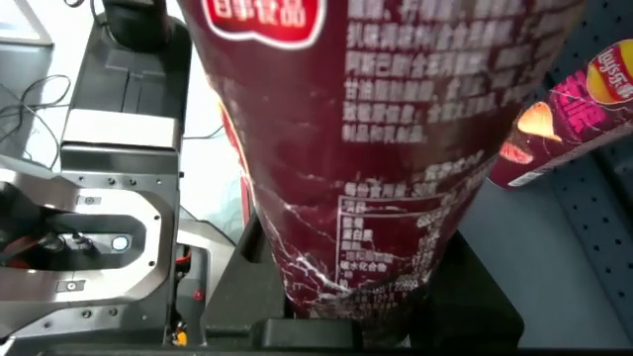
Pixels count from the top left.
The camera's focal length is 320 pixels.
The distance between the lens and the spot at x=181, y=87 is 20 inches.
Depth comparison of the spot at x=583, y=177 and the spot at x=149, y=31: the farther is the spot at x=149, y=31.
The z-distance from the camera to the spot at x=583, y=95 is 11 inches.
